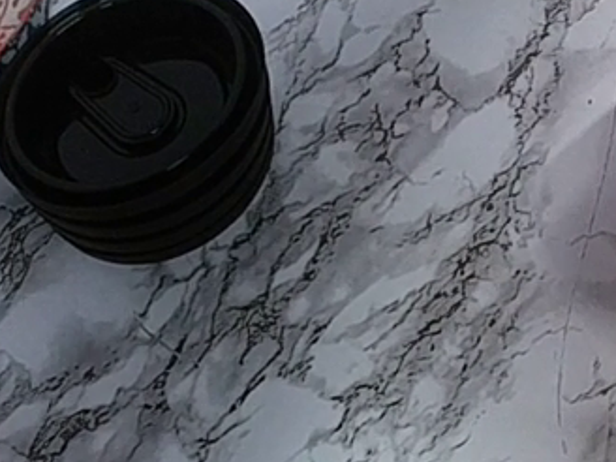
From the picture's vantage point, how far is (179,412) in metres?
0.206

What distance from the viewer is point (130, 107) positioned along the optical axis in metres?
0.201

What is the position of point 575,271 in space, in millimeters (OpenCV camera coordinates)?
(100, 14, 223)

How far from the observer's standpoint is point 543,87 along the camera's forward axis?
25.3 centimetres

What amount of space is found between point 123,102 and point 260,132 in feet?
0.164

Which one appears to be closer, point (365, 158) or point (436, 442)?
point (436, 442)

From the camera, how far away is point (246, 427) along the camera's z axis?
204 mm

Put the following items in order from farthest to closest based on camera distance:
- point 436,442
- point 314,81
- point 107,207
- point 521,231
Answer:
point 314,81 → point 521,231 → point 436,442 → point 107,207

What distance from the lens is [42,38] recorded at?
0.199 metres

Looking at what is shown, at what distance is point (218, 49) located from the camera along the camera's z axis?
202 millimetres

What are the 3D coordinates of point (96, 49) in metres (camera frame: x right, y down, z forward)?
(-0.074, -0.063, 0.208)

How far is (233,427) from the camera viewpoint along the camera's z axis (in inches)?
8.05

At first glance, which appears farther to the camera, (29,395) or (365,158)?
(365,158)

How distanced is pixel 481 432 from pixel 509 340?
0.113 ft

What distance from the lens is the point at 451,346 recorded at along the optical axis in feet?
0.700

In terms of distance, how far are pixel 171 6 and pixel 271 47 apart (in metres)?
0.064

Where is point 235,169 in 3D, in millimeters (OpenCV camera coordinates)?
(-21, -18, 186)

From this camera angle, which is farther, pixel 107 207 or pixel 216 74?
pixel 216 74

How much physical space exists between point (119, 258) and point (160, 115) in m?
0.047

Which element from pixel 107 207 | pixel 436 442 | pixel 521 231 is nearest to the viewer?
pixel 107 207

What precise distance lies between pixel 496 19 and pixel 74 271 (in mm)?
206

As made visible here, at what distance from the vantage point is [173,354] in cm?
21.4

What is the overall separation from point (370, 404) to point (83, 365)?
0.334 feet
